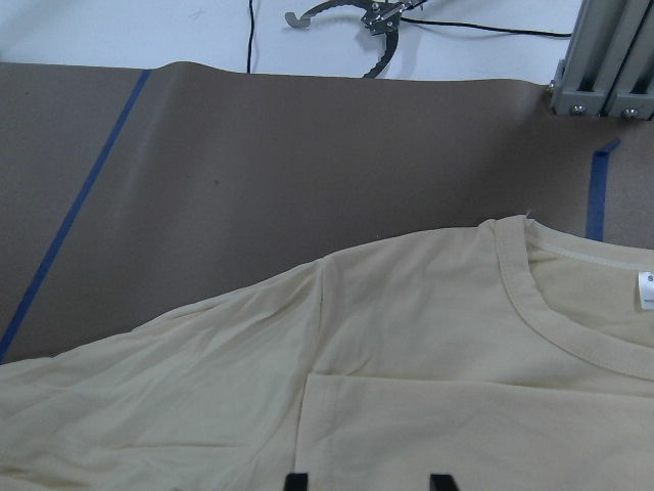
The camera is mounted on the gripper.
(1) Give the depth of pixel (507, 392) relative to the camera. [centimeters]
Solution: Approximately 27.3cm
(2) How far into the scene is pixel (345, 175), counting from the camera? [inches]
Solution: Approximately 14.3in
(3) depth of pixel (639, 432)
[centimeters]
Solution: Approximately 25.1cm
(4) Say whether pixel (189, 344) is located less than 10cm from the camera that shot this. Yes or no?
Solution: No
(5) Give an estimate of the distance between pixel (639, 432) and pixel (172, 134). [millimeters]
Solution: Approximately 400mm
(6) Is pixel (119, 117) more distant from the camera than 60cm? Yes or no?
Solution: No
